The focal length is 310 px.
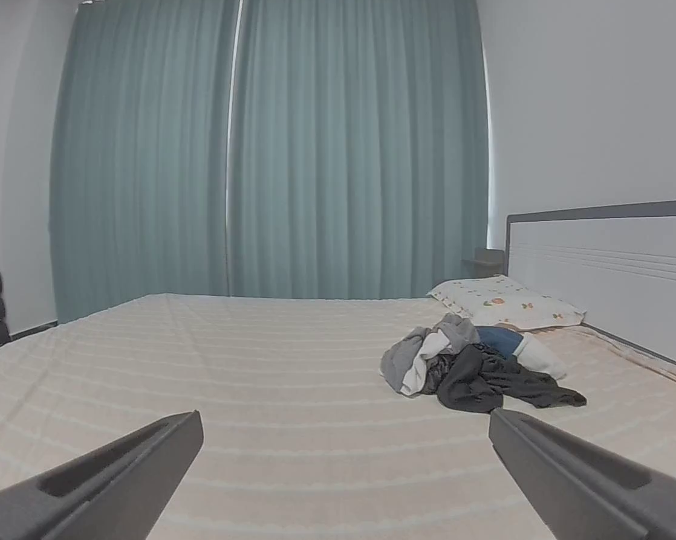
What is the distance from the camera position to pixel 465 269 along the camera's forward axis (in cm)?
199.6

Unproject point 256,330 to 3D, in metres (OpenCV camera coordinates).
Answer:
(-0.293, 0.217, 1.096)

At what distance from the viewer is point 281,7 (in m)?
1.771

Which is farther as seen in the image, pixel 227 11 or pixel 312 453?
pixel 227 11

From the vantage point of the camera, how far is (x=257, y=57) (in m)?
1.824

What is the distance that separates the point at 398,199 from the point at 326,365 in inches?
54.21

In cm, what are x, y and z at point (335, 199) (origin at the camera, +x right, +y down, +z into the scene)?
(-1.4, -44.4, 193.5)

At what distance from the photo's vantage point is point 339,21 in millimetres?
1778

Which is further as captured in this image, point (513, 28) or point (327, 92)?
point (327, 92)

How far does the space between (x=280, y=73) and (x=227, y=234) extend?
1115mm

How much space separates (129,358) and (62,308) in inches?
85.13

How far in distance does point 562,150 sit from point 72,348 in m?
1.954

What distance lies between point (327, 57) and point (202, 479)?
222.5 cm

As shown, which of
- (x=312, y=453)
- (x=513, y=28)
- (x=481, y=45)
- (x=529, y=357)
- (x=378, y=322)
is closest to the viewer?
(x=312, y=453)

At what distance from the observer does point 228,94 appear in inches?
73.28

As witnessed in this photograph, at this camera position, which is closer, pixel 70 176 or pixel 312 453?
pixel 312 453

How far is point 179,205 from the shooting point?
1.965 meters

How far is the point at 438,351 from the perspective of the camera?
666 millimetres

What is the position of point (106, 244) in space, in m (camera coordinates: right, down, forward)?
(-1.721, -0.180, 2.021)

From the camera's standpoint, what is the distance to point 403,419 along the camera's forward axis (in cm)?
56.0

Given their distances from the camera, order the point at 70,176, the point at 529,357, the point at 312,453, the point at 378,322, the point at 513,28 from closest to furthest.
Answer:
the point at 312,453 < the point at 529,357 < the point at 378,322 < the point at 513,28 < the point at 70,176

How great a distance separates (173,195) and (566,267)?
2269 millimetres

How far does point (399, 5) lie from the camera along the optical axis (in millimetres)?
1746
